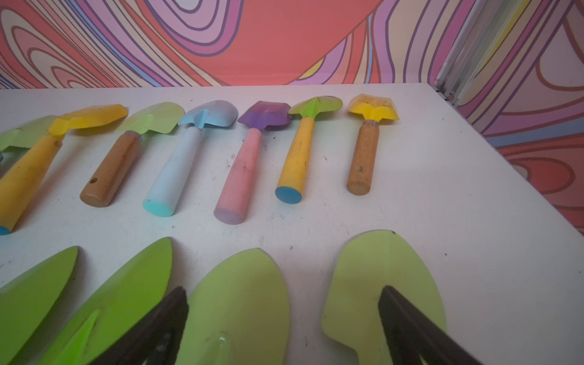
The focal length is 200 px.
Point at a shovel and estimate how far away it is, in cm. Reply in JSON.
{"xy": [157, 118], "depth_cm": 26.9}
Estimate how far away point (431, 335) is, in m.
0.07
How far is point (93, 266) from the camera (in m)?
0.16
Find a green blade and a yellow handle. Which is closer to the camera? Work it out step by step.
Green blade: pixel (130, 293), depth ≈ 13.0 cm
Yellow handle: pixel (293, 178), depth ≈ 18.3 cm
Compare the depths: 13.0 < 18.3
Answer: green blade
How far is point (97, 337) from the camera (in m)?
0.11
